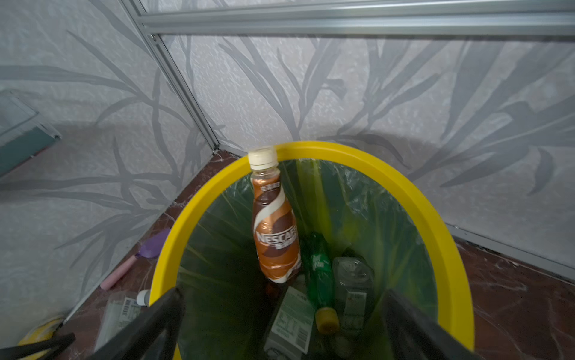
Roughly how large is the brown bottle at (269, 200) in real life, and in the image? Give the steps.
True size: about 15.6 cm
Edges: (261, 148), (283, 283)
Apparent size = sqrt((283 - 261)^2 + (283 - 148)^2) = 137 px
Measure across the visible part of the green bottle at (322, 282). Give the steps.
True size: about 4.5 cm
Edges: (307, 285), (334, 281)
Apparent size = sqrt((334 - 307)^2 + (285 - 281)^2) = 27 px
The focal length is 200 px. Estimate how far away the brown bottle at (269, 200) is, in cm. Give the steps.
Depth = focal length * true size / apparent size = 200 * 15.6 / 137 = 22.8 cm
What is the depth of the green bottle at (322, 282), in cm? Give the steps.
Depth = focal length * true size / apparent size = 200 * 4.5 / 27 = 33.3 cm
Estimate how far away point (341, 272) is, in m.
0.303
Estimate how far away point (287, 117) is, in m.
0.509
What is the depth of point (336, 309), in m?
0.294
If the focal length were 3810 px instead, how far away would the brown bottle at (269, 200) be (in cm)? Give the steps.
Depth = focal length * true size / apparent size = 3810 * 15.6 / 137 = 433.8 cm
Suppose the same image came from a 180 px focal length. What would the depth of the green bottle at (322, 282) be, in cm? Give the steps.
Depth = focal length * true size / apparent size = 180 * 4.5 / 27 = 30.0 cm
